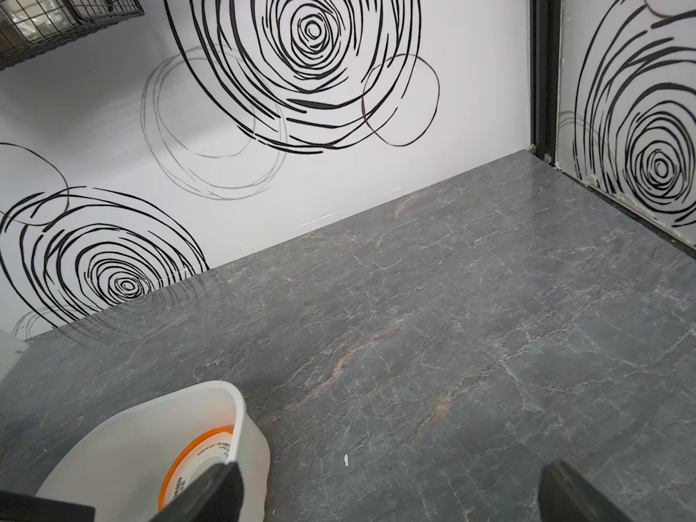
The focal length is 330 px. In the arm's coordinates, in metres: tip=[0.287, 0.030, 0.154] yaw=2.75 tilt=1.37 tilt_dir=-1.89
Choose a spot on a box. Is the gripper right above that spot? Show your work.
Box: pixel (252, 445)
Going straight down, the gripper lands: below the picture
Error right in the picture ≈ -0.140 m
Error up in the picture ≈ 0.080 m
Picture right, in the arm's axes = (cos(yaw), sin(yaw)) = (cos(2.75), sin(2.75)) = (-0.924, 0.382)
Picture up, in the arm's axes = (-sin(yaw), cos(yaw)) = (-0.382, -0.924)
Move = error right * picture right + error up * picture up = -0.140 * (-0.924, 0.382) + 0.080 * (-0.382, -0.924) = (0.099, -0.127) m
Goal = tip + move = (0.287, 0.030) + (0.099, -0.127) = (0.386, -0.097) m
Length of the move = sqrt(0.099^2 + (-0.127)^2) = 0.161 m
Lined up (within 0.02 m)? 0.161 >= 0.02, so no
